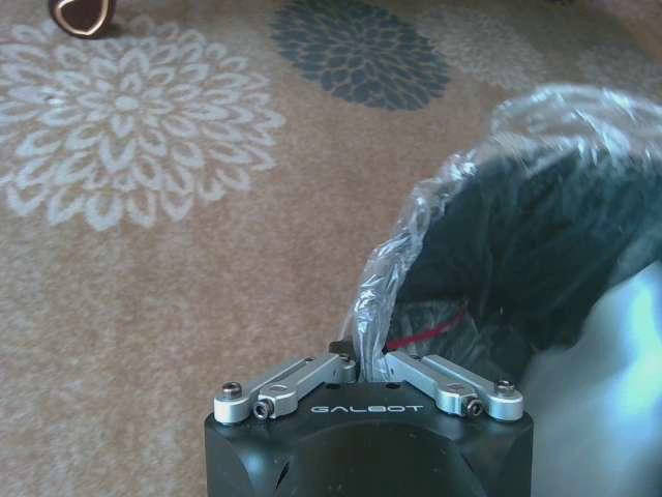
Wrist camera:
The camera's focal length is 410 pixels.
Find the distance between the surface at (298,39) and the camera. [cm]
I'd estimate 77.5 centimeters.

If I drew a straight line from the surface at (282,101) to the surface at (155,401), how long would it be, in cm?
About 49.0 centimeters apart.

What's the distance to the surface at (194,290) from the camera position, in cm?
It's roughly 46.1 centimeters from the lens.

From the camera's point of view, is the surface at (296,206) or the surface at (282,101) farther away?
The farther one is the surface at (282,101).

Give the depth of the surface at (155,401) relative to the camera. [cm]
About 39.2 centimeters.

I'm wondering how far the surface at (330,314) is from the surface at (291,149). [cm]
They're about 26.9 centimeters apart.

I'd like to know which is nearer the camera: the surface at (330,314) or the surface at (291,149).
Should be the surface at (330,314).

What distance is there between the surface at (298,39) and the surface at (194,290), in cm?
About 55.7 centimeters.

